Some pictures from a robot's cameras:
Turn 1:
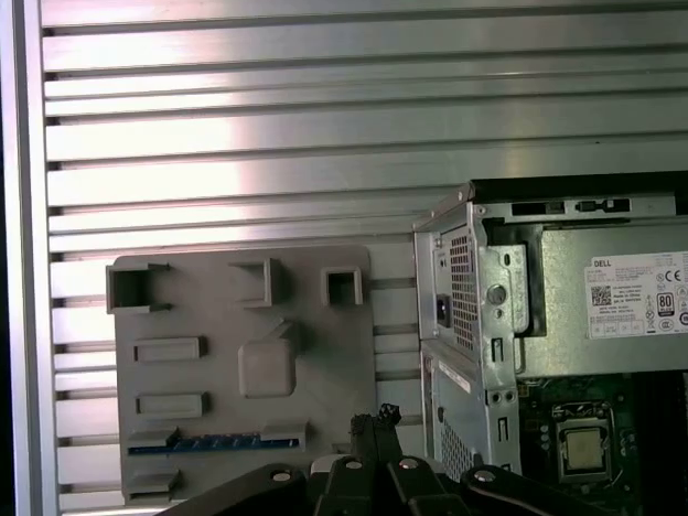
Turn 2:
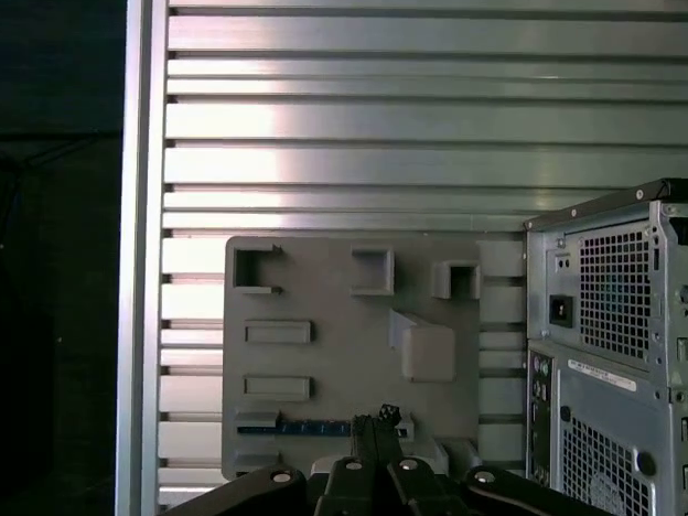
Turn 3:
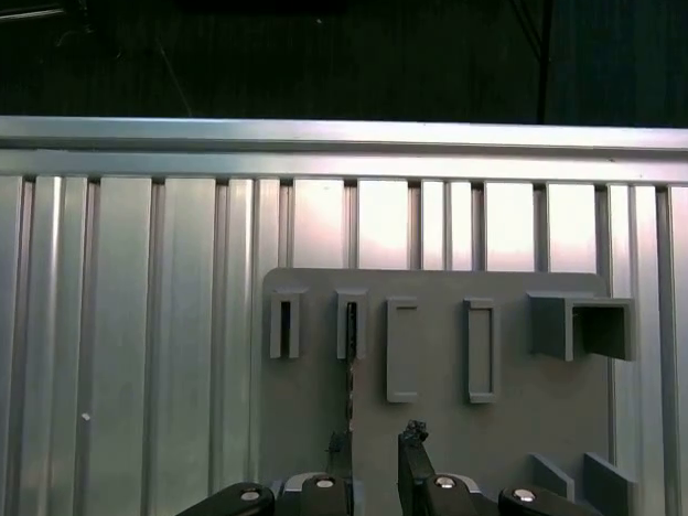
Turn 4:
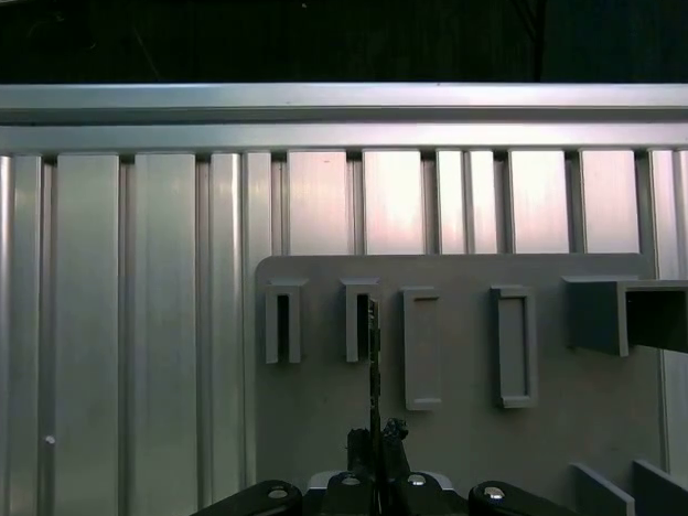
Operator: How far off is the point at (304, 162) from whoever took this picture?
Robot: 229 millimeters.
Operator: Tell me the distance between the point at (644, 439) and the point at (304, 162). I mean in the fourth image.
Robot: 227 millimeters.
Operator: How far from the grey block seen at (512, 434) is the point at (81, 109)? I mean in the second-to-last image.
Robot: 1227 millimeters.
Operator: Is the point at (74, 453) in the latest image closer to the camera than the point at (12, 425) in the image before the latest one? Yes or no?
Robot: Yes.
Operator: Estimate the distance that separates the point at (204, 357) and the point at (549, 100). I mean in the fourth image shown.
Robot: 227 millimeters.
